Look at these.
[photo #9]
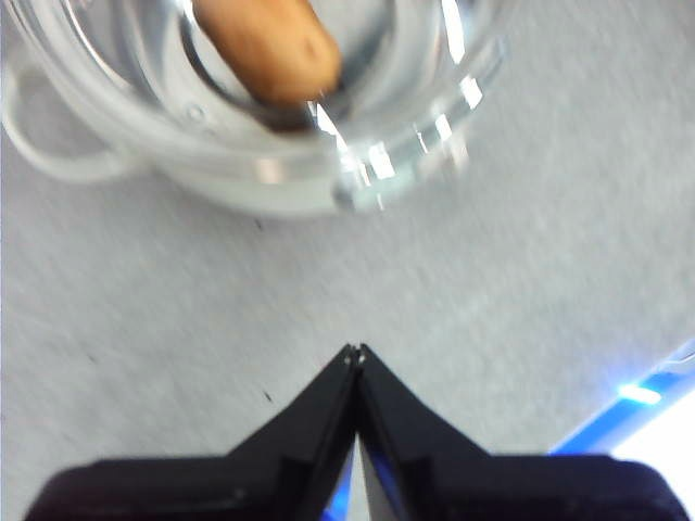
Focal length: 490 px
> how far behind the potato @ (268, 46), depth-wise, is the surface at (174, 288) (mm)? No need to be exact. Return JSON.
{"estimate_mm": 72}
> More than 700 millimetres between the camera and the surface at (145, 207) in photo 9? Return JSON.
{"estimate": false}
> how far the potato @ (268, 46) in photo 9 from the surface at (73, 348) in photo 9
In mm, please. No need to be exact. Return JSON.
{"estimate_mm": 245}
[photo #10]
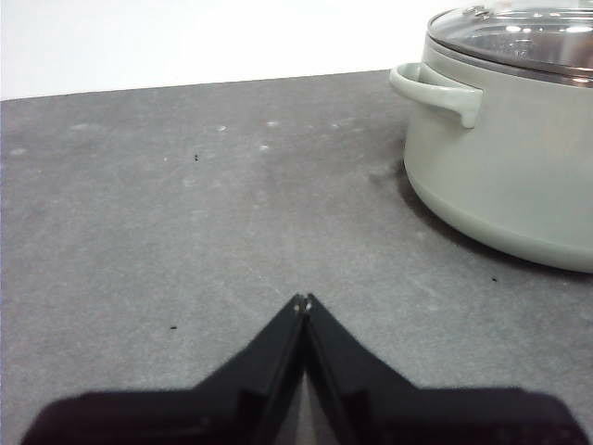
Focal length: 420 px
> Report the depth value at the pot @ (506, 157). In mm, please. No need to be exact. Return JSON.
{"estimate_mm": 257}
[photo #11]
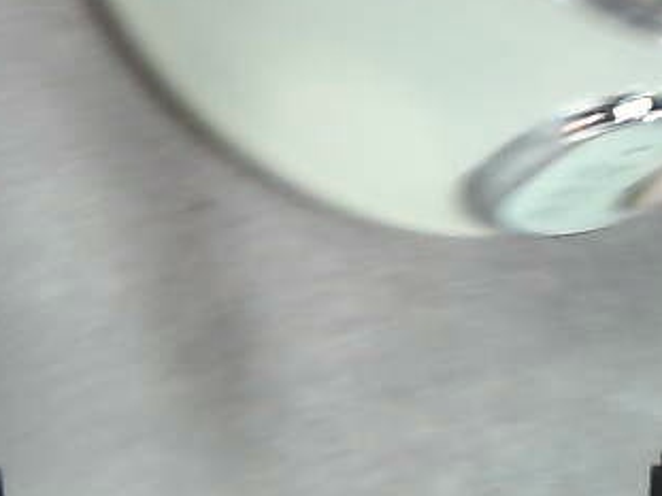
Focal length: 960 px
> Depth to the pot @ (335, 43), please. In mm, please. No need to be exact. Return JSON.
{"estimate_mm": 238}
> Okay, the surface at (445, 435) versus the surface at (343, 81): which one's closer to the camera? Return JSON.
{"estimate": "surface at (343, 81)"}
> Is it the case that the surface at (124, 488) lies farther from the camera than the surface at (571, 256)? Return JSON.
{"estimate": false}
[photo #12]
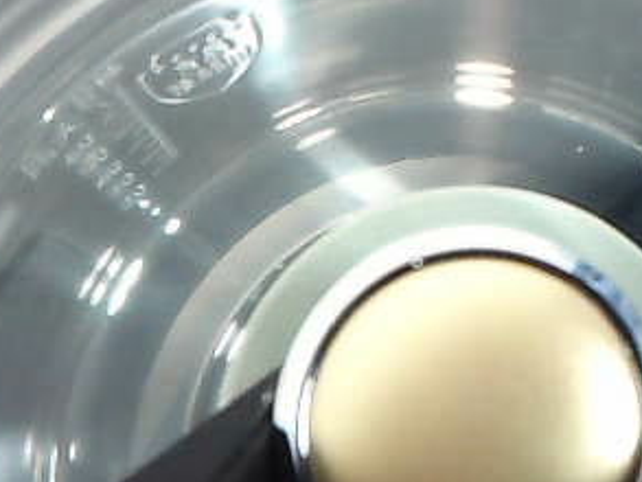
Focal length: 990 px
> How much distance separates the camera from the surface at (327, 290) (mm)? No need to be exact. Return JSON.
{"estimate_mm": 125}
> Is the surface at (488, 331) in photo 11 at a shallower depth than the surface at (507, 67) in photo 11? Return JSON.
{"estimate": false}
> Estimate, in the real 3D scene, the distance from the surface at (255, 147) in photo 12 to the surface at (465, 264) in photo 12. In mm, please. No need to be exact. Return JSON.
{"estimate_mm": 74}
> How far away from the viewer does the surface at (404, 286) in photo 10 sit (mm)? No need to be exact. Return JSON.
{"estimate_mm": 292}
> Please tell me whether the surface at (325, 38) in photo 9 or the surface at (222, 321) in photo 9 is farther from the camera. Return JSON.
{"estimate": "surface at (222, 321) in photo 9"}
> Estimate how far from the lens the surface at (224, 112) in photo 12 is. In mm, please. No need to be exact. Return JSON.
{"estimate_mm": 176}
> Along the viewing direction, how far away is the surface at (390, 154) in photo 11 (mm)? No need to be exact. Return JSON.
{"estimate_mm": 262}
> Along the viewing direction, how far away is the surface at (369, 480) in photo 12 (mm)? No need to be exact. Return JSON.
{"estimate_mm": 111}
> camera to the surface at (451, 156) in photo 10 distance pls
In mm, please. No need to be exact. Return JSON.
{"estimate_mm": 290}
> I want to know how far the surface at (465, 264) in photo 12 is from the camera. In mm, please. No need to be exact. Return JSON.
{"estimate_mm": 113}
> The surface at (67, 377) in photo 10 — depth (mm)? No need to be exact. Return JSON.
{"estimate_mm": 238}
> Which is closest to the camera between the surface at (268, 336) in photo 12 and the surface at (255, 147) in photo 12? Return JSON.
{"estimate": "surface at (268, 336) in photo 12"}
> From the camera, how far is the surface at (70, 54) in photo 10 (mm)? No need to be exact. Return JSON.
{"estimate_mm": 652}
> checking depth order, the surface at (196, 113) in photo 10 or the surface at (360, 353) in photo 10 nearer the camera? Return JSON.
{"estimate": "surface at (360, 353) in photo 10"}
